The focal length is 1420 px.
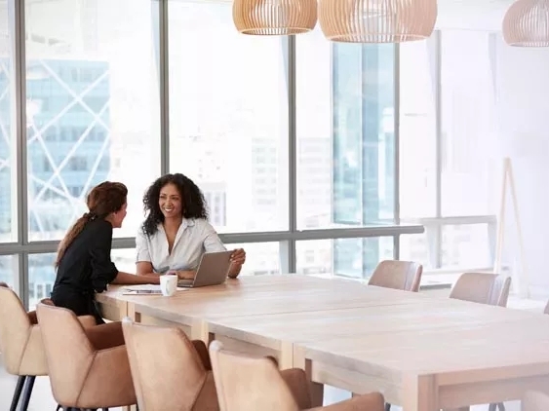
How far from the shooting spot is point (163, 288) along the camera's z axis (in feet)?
26.0

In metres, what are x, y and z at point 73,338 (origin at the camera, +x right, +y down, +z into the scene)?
(-0.94, 0.62, 6.64)

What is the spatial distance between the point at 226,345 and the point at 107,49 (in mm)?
6388

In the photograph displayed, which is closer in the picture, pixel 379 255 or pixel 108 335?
pixel 108 335

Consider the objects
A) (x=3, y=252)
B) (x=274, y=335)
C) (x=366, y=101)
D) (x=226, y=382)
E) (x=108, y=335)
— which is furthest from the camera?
(x=366, y=101)

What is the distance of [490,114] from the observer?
690 inches

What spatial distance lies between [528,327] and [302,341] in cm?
109

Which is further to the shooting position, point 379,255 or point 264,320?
point 379,255

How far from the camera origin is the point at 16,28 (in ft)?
39.2

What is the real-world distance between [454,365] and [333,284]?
12.2 feet

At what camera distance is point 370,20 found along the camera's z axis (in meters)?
7.62

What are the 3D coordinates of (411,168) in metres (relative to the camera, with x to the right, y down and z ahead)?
(1.56, -0.43, 16.28)

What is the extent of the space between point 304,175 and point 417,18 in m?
6.33

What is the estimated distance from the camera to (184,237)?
30.6 feet

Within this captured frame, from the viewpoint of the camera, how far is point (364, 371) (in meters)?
5.09

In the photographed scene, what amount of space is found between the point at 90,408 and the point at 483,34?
11663 mm

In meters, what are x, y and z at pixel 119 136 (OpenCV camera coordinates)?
(-1.38, -0.61, 12.64)

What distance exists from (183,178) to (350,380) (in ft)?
14.4

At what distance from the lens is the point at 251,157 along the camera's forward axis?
13476 millimetres

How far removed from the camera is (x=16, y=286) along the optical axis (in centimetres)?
1210

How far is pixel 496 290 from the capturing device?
8.15 m

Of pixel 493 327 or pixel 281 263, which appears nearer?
pixel 493 327

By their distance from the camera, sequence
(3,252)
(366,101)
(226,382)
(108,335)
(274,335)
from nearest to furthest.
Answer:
(226,382)
(274,335)
(108,335)
(3,252)
(366,101)
